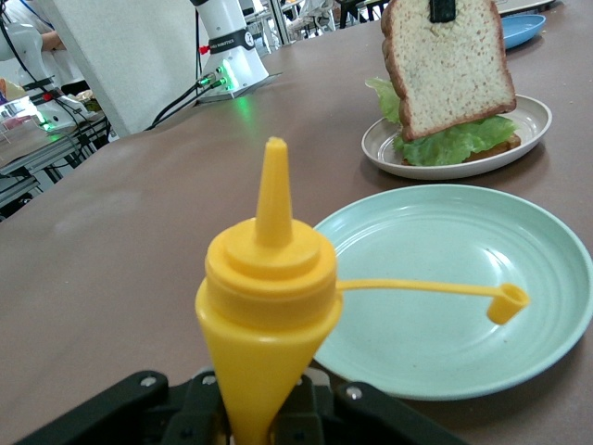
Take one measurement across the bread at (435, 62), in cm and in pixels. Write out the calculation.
Real size: about 10.9 cm
Edges: (389, 72), (503, 49)
Size in the image = sqrt((503 - 389)^2 + (72 - 49)^2) = 116 px
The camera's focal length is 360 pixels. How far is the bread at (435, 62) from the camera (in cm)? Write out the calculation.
Depth = focal length * real size / size in the image = 360 * 10.9 / 116 = 33.8 cm
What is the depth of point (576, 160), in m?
0.333
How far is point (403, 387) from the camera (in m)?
0.188
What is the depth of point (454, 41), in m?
0.342
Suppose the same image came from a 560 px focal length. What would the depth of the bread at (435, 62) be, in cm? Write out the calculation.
Depth = focal length * real size / size in the image = 560 * 10.9 / 116 = 52.6 cm
